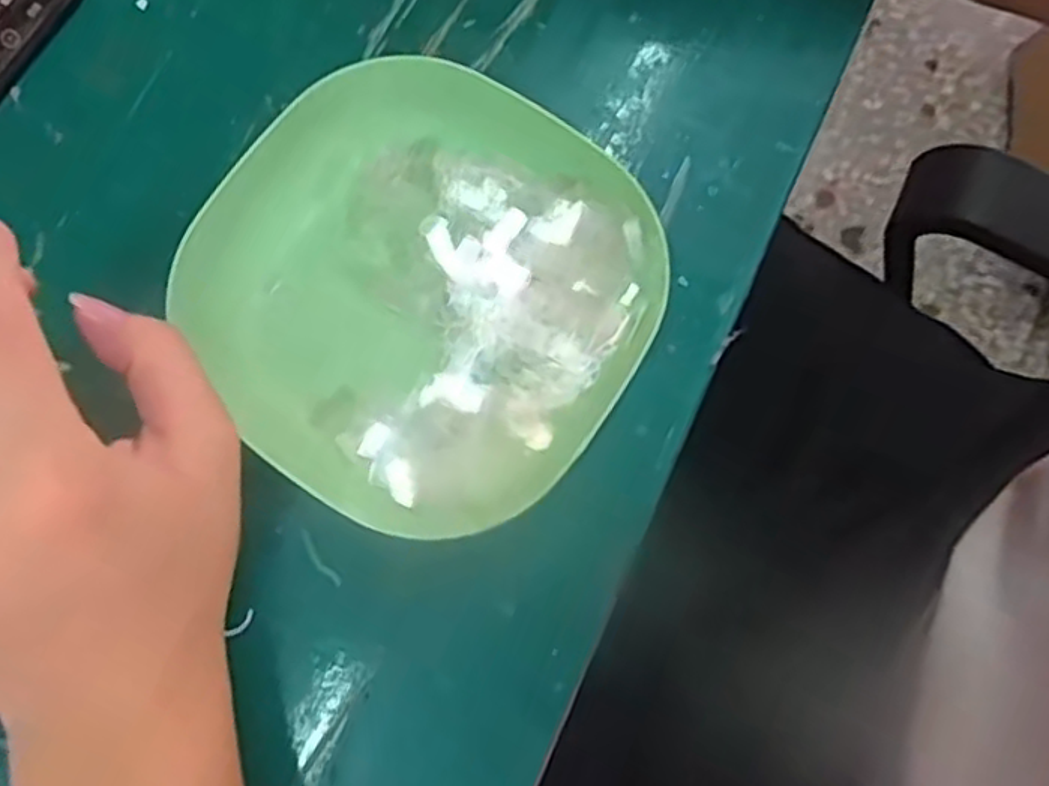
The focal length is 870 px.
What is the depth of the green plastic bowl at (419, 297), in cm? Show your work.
Endpoints: (225, 174), (602, 427)
True span ≈ 15.2 cm
Span in the image = √((602 - 225)² + (427 - 174)²) = 454 px
Depth = focal length × true span / span in the image = 870 × 15.2 / 454 = 29.1 cm
